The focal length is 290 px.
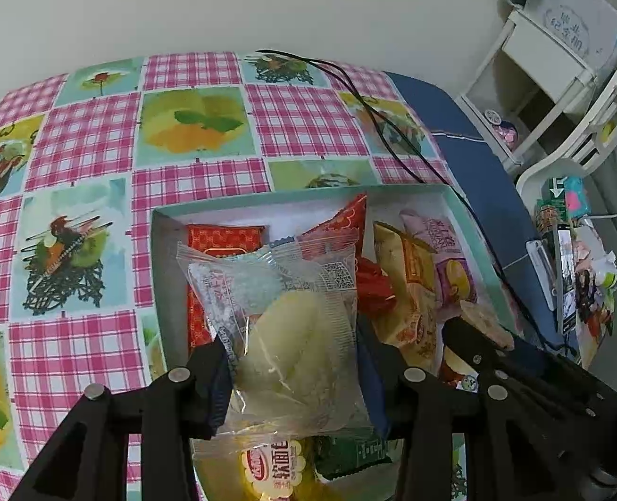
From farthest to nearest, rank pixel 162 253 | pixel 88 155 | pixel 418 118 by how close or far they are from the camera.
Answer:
1. pixel 418 118
2. pixel 88 155
3. pixel 162 253

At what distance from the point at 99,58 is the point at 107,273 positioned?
12.65 inches

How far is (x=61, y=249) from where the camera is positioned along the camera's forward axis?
0.17 meters

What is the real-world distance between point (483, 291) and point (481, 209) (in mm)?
138

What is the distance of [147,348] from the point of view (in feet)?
0.55

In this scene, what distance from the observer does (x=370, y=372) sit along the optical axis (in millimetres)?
86

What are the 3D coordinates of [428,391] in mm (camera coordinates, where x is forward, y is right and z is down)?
(69, 34, 39)

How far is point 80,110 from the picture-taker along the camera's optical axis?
0.22 metres

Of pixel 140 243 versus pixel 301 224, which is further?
pixel 301 224

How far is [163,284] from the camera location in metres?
0.17

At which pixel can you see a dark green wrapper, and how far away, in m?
[350,454], 0.149 m

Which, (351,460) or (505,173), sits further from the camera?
(505,173)

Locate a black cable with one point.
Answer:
[408,141]

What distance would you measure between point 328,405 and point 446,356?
0.411 feet

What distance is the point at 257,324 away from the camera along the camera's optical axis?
3.59 inches

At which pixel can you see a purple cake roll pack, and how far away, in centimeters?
(445, 253), 22.8 centimeters

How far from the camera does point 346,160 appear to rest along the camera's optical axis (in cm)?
29.6

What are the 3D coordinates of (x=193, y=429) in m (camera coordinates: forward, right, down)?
(0.063, -0.030, 0.048)

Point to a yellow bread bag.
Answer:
(281,474)

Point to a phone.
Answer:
(564, 271)

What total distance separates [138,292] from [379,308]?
0.538 feet

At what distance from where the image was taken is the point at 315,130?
11.77 inches

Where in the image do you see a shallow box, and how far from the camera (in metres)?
(467, 224), 0.279 metres
